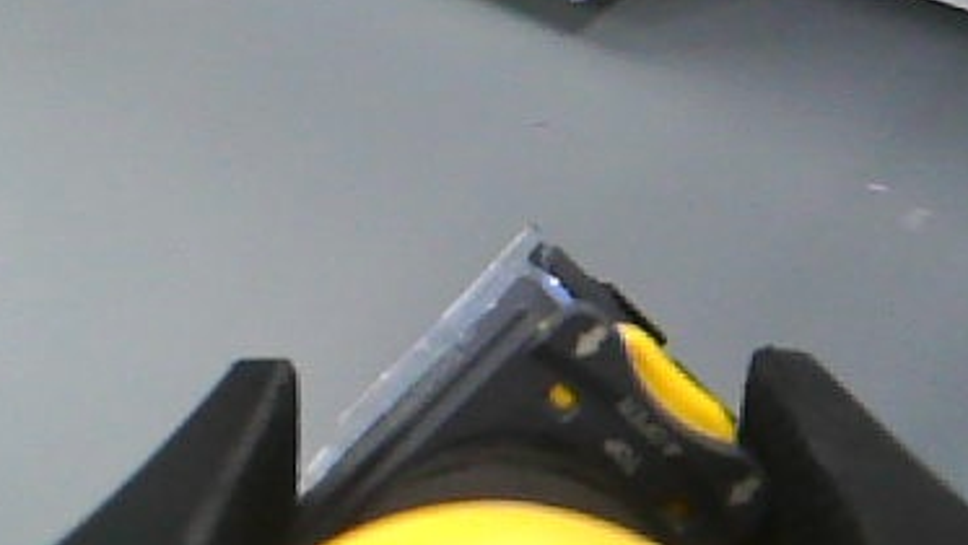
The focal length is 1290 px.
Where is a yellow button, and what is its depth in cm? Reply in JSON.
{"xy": [691, 406], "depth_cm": 11.5}
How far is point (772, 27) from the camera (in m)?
1.87
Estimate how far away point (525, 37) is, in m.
1.92
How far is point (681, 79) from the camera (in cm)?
179.9
